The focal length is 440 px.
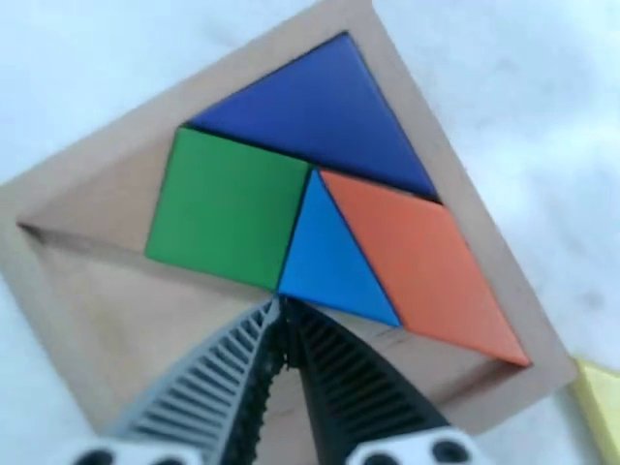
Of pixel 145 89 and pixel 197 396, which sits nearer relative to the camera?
pixel 197 396

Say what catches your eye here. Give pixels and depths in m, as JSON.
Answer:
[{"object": "square wooden tray", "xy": [87, 320], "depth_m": 0.124}, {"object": "light blue small triangle", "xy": [325, 257], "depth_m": 0.120}, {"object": "orange parallelogram", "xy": [421, 261], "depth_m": 0.121}, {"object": "green square", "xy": [227, 207], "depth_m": 0.120}, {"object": "dark blue large triangle", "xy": [320, 117], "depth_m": 0.121}]

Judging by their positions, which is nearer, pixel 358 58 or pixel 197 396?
pixel 197 396

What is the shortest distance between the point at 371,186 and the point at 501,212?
0.04 m

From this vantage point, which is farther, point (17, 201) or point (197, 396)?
point (17, 201)

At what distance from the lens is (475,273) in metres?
0.12

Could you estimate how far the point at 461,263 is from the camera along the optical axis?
121 millimetres

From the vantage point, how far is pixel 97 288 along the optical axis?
4.91 inches

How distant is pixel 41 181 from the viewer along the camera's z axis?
123 mm

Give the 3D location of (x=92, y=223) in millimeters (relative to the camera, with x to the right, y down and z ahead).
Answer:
(-61, -3, 122)

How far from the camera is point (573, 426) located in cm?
12.9

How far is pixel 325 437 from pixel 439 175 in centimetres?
7.5

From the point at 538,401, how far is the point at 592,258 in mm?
45

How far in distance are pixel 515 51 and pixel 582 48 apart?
0.02m

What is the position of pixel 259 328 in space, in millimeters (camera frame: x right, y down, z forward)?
(-13, 24, 110)

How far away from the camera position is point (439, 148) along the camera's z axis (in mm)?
122

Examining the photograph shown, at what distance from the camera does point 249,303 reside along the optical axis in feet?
0.41

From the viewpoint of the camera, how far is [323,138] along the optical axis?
121 millimetres
